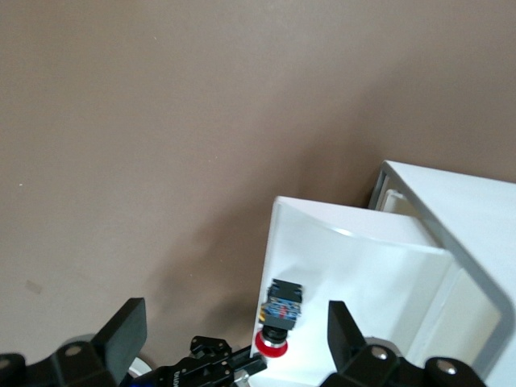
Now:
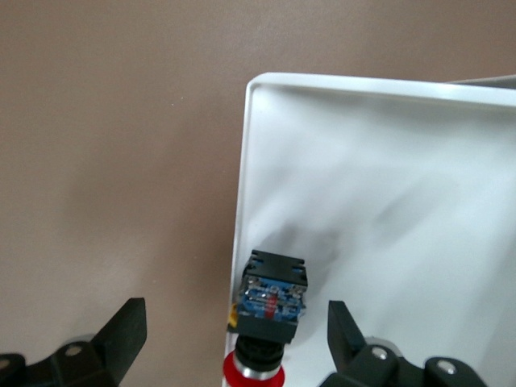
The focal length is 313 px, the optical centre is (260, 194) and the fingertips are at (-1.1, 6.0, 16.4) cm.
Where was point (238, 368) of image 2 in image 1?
[262, 340]
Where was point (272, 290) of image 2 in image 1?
[283, 304]
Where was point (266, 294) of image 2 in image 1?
[280, 306]
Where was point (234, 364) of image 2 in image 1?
[260, 338]
